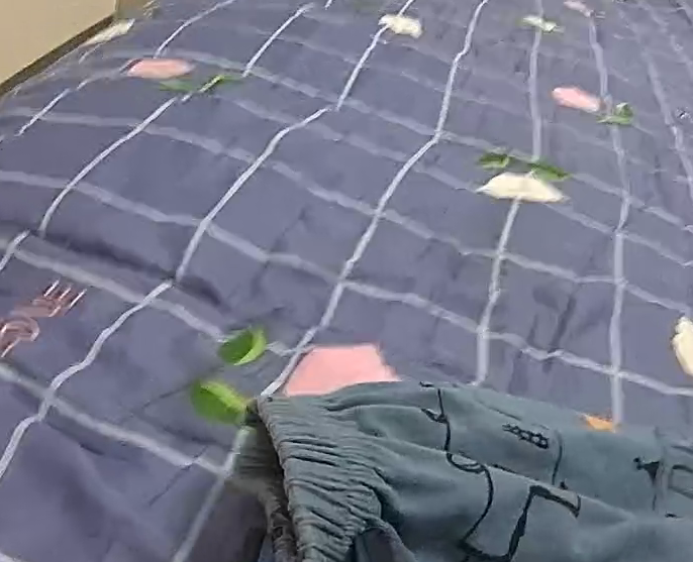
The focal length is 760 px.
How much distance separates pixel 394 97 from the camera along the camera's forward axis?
516 mm

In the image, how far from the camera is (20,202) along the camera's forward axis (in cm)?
32.6

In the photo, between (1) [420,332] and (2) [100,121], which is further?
(2) [100,121]

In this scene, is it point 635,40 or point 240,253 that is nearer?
point 240,253

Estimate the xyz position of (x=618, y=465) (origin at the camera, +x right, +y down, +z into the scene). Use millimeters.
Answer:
(89, 58, 229)

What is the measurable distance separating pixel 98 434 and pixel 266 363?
0.071 m

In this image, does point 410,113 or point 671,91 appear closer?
point 410,113

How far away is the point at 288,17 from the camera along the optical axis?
60.6 cm

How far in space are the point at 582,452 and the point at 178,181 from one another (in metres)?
0.227

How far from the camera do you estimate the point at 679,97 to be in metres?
0.723

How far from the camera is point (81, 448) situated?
0.230 m

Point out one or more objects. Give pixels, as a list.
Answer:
- elastic waistband [321, 479]

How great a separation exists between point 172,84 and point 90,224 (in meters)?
0.163

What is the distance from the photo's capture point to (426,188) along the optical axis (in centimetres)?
42.0

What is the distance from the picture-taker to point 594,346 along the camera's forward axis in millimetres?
340

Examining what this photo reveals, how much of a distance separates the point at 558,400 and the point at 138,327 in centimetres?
17.4

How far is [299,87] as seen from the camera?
491mm

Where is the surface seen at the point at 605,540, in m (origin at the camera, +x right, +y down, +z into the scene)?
(0.072, 0.070, 0.192)
